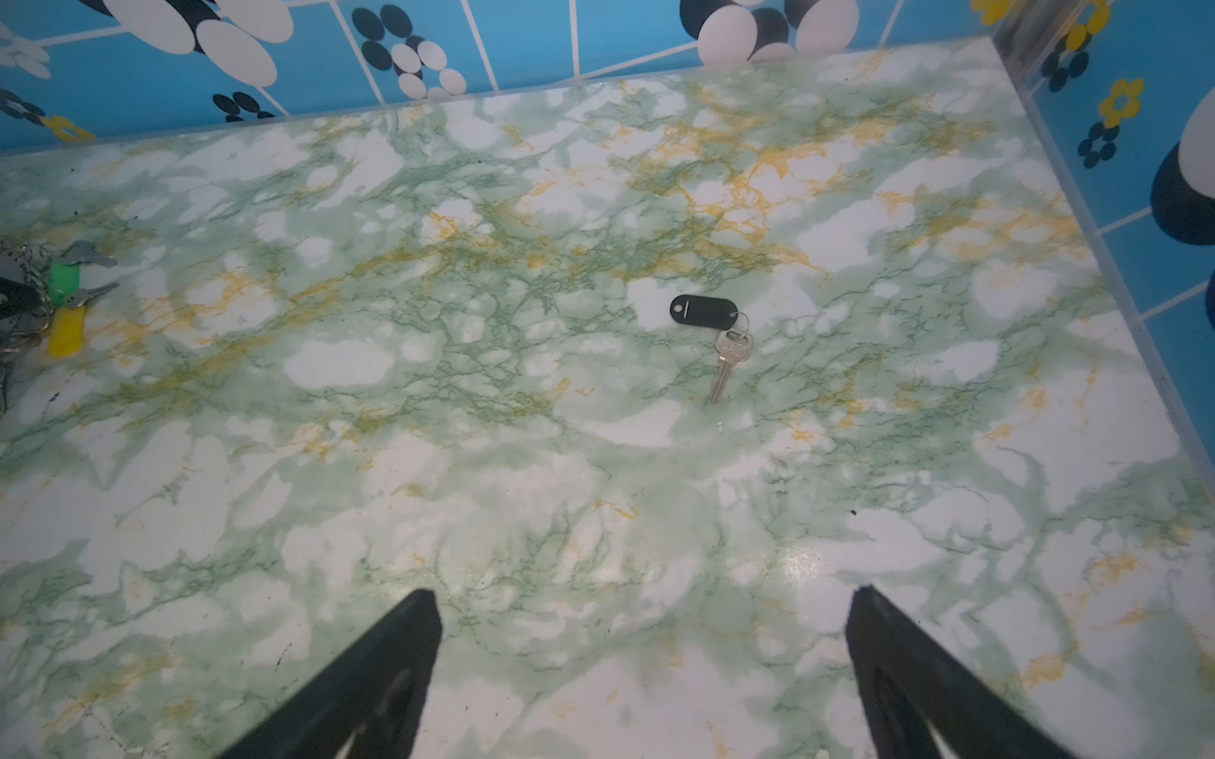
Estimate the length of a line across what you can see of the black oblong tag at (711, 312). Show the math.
Physical span ≈ 4.7 cm
Edge pixels: (670, 306), (736, 316)
Span in the image = √((736 - 670)² + (316 - 306)²) = 67 px
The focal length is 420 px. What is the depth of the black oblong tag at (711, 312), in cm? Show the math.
Depth = focal length · physical span / span in the image = 420 · 4.7 / 67 = 29.5 cm
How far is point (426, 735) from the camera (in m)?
0.233
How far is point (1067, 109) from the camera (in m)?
0.372
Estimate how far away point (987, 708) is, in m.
0.054
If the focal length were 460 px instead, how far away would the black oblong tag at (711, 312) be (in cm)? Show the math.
Depth = focal length · physical span / span in the image = 460 · 4.7 / 67 = 32.3 cm
